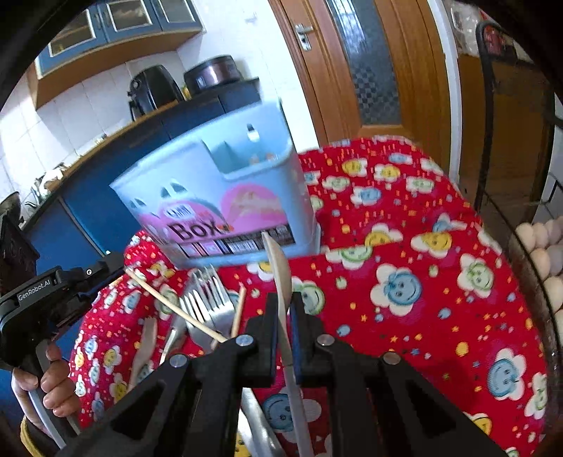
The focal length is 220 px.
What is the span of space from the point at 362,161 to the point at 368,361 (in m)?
0.30

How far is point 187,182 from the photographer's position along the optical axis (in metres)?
0.15

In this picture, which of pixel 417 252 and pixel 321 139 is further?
pixel 321 139

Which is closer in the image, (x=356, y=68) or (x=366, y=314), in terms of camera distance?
(x=366, y=314)

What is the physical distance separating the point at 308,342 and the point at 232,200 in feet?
0.40

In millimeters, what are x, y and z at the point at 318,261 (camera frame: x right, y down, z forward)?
(31, 14, 180)

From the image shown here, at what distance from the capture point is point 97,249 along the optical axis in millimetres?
481

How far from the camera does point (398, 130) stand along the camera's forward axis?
3.330 ft

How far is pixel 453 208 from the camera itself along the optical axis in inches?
7.15

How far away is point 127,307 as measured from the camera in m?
0.22

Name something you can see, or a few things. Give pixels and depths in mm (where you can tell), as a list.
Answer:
- chopstick (175, 308)
- cloth (422, 281): 136 mm
- pale wooden spoon (279, 266): 128 mm
- wooden fork (146, 343): 179 mm

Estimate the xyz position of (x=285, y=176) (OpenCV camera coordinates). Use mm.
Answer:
(2, -48, 148)

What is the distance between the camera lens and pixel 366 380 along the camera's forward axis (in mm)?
58

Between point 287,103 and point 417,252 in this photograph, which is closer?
point 417,252

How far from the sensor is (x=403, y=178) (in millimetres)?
243

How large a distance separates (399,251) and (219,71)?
1.25 metres

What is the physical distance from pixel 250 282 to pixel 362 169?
224mm

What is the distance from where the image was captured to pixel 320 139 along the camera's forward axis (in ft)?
4.14
